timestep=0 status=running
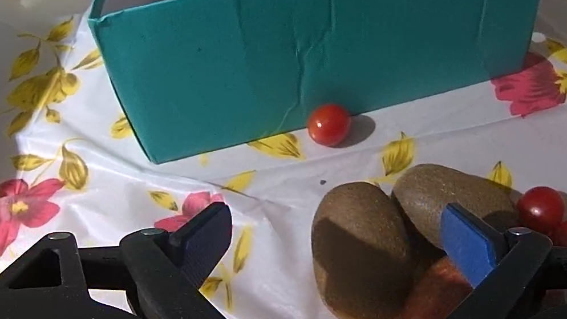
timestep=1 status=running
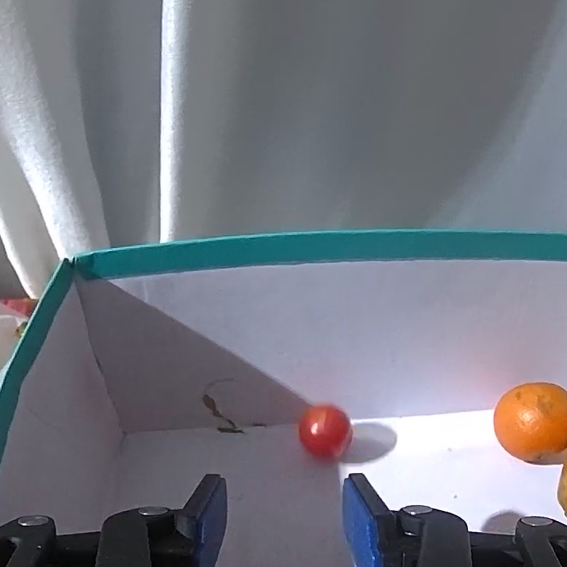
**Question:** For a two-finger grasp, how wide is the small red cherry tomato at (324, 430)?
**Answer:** 2.6 cm.

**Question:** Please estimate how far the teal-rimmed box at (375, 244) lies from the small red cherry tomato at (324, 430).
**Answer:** 8.9 cm.

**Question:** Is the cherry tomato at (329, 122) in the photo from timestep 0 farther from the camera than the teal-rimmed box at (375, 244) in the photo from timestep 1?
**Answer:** Yes.

